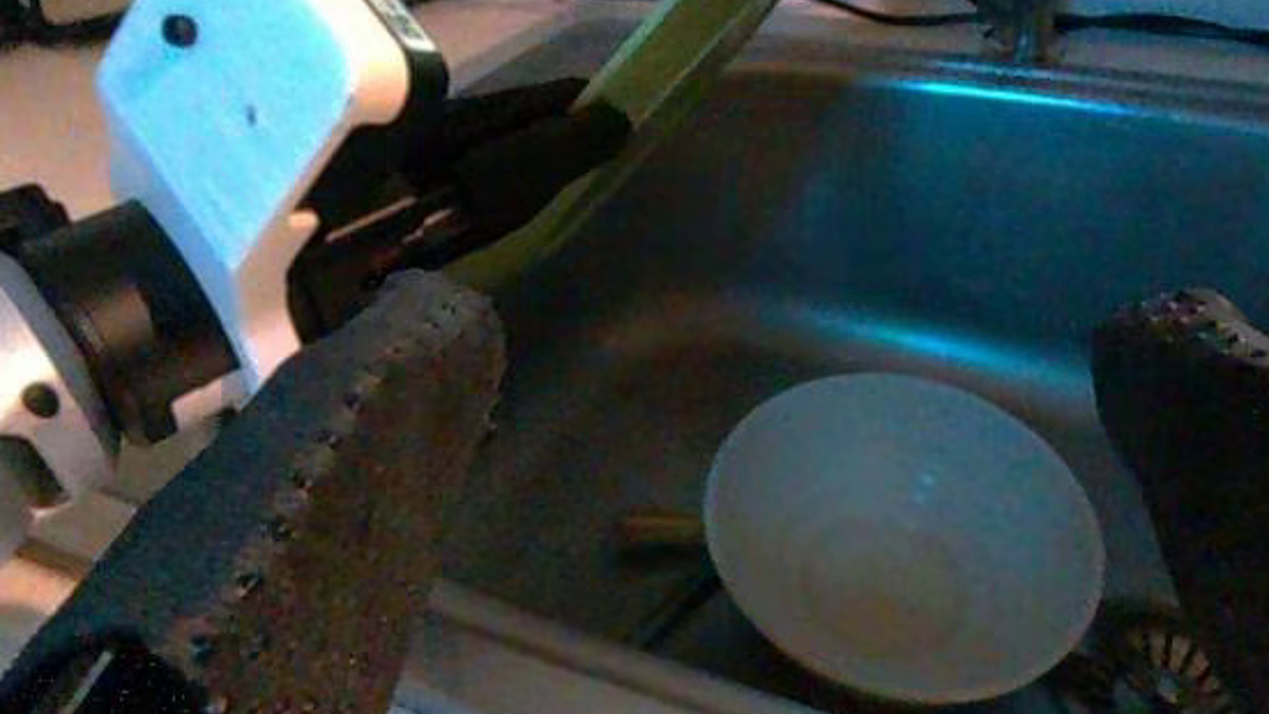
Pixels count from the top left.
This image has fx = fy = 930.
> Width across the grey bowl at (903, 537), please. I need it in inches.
6.6 in
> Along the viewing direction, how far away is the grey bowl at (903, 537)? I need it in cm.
41.3 cm
